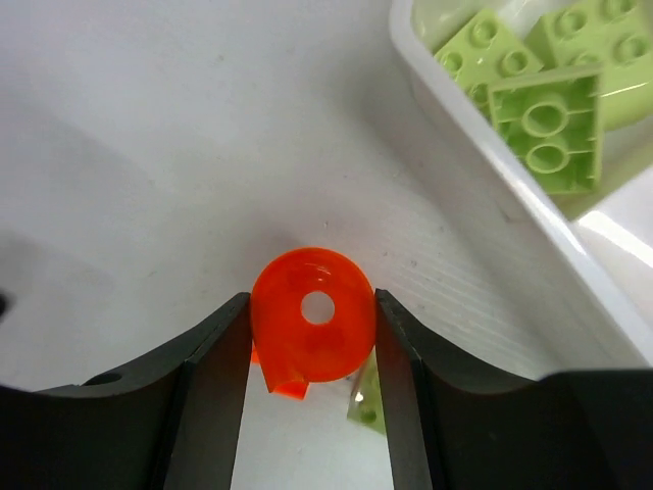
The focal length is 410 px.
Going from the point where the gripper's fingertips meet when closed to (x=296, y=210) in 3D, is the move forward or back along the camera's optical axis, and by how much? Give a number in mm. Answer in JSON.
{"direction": "forward", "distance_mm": 40}

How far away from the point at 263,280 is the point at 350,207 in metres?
0.067

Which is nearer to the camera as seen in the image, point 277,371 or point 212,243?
point 277,371

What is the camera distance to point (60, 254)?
208mm

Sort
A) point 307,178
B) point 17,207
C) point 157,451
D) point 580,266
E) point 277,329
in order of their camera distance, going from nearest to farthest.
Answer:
point 157,451 → point 580,266 → point 277,329 → point 307,178 → point 17,207

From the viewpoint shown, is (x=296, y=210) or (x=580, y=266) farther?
(x=296, y=210)

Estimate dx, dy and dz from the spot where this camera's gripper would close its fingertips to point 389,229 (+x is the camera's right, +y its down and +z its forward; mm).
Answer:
(33, -28, 34)

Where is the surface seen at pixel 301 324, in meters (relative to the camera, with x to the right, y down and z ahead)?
(-0.009, 0.026, 0.137)

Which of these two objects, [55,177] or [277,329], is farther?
[55,177]

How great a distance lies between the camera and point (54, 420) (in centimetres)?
4.5

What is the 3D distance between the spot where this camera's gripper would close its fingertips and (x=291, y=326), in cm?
1.7

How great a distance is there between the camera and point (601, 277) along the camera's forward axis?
0.375 feet

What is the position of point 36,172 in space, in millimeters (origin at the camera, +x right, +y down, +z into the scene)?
(-151, -39, 206)

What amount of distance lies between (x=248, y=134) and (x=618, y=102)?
15.0 cm

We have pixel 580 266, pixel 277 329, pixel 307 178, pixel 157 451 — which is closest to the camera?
pixel 157 451

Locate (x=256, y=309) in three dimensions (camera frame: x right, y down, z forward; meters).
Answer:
(-0.024, 0.021, 0.134)

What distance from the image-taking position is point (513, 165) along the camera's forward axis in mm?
115

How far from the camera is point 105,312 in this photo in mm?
208

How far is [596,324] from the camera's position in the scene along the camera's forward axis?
162mm

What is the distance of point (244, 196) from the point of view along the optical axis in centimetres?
19.2

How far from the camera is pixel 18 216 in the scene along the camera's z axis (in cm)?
21.0

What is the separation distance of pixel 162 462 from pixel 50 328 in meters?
0.190

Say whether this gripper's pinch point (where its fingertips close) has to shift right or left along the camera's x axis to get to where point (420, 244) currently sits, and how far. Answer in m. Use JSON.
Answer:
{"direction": "right", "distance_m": 0.047}

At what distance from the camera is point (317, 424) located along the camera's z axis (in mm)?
196

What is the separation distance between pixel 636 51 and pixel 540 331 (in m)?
0.113

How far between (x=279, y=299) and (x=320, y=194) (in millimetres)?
69

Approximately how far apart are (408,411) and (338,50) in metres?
0.156
